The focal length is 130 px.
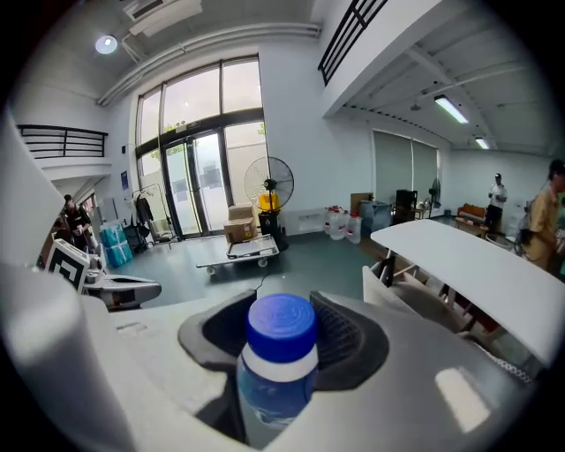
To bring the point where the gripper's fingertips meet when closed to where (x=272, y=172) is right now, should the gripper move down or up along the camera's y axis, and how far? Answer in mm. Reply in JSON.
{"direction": "up", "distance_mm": 872}

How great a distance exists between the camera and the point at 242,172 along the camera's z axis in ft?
9.009

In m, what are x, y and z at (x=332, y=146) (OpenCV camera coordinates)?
(1.025, -1.640, 2.456)

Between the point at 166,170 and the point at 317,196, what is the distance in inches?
142.64

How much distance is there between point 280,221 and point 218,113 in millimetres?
2838

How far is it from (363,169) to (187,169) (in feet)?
13.265

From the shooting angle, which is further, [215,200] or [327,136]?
[215,200]

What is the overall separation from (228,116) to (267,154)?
4.522ft

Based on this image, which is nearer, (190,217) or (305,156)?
(305,156)

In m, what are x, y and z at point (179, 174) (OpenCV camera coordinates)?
(-2.461, -1.197, 2.593)

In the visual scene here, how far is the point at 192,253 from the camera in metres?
2.250

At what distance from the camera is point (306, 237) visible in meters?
2.544

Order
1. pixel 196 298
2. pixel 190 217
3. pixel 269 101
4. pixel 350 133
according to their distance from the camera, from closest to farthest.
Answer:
pixel 196 298 < pixel 269 101 < pixel 350 133 < pixel 190 217

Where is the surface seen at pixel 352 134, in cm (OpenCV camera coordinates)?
(152.9, -198.6, 241.5)

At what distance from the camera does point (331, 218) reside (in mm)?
2285

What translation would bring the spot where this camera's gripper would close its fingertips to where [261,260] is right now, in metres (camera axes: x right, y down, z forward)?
(-0.275, 0.424, 1.598)

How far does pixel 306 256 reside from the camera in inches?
74.89

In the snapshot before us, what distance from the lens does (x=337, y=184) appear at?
2.673 meters

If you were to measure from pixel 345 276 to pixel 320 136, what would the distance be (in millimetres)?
2603

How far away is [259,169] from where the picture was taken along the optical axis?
202.1 cm

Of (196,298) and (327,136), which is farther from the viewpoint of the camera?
(327,136)

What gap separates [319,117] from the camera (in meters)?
2.275

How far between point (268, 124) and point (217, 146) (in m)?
1.224

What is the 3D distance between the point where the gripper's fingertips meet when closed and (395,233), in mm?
767

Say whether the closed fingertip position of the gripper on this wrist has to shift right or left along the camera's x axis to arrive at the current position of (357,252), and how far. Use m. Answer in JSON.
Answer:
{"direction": "right", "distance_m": 1.103}

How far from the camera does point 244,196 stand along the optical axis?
287.1 cm

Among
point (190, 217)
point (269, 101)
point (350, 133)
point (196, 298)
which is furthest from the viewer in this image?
point (190, 217)
